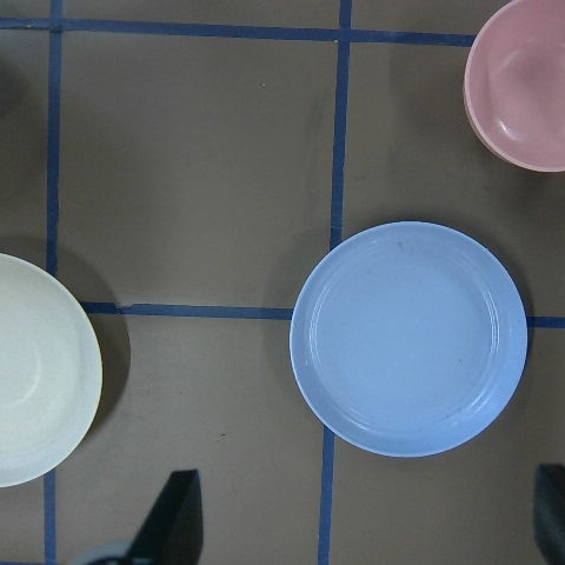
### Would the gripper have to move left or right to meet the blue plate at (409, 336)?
right

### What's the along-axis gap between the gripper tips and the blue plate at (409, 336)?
roughly 31.9 cm

